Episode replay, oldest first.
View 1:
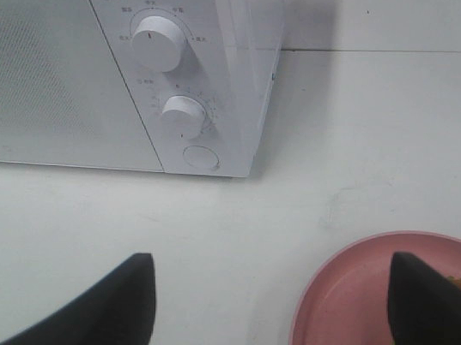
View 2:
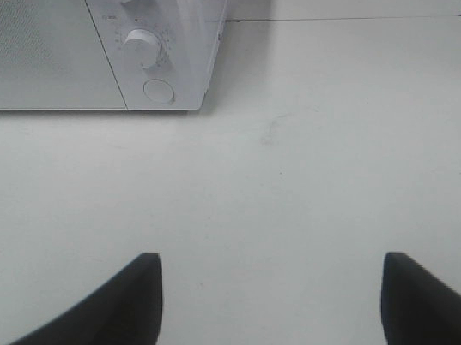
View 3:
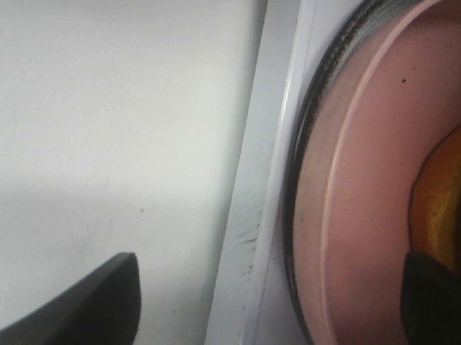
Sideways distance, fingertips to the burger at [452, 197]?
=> Best guess: 8.8 centimeters to the right.
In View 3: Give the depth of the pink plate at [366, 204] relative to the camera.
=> 21.7 centimeters.
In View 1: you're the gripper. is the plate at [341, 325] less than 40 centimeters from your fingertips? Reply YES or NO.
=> YES
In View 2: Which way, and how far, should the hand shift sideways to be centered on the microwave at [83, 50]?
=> Approximately 20.0 centimeters to the left.
